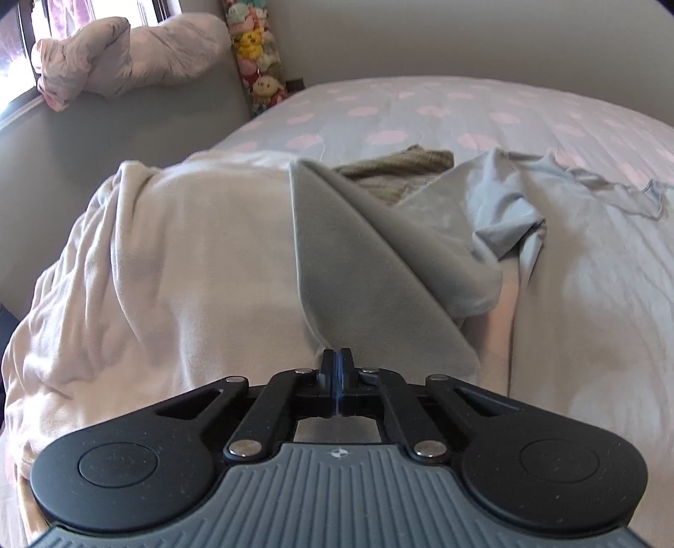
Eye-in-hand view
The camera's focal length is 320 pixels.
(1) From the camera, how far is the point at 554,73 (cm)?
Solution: 115.6 cm
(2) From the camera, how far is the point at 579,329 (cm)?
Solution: 18.9 cm
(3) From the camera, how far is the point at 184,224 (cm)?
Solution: 17.8 cm
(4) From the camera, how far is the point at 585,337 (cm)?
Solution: 18.3 cm
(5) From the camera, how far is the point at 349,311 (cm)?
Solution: 16.6 cm
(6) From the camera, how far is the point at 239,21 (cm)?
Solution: 130.2 cm
